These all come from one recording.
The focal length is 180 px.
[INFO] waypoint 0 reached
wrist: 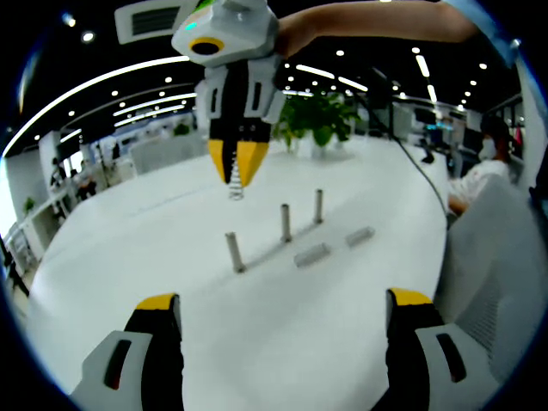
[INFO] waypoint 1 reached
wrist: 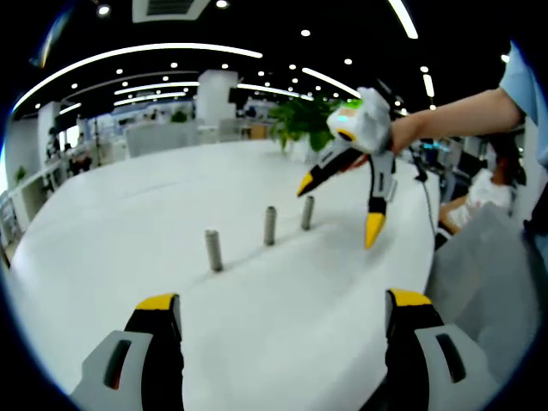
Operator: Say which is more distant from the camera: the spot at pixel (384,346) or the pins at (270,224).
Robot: pins at (270,224)
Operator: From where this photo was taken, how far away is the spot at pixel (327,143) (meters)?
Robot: 0.633
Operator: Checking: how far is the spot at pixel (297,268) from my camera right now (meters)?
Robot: 0.219
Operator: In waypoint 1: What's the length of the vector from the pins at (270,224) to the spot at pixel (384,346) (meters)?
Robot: 0.203
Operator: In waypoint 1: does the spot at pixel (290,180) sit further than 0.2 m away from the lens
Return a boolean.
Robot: true
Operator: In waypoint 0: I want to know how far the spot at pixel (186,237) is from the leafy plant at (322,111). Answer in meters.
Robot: 0.593
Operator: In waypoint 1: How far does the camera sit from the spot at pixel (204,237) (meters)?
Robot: 0.260
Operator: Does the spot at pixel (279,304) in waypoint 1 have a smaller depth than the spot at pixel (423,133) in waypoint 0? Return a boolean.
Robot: true
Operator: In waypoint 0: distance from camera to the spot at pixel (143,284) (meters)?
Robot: 0.191
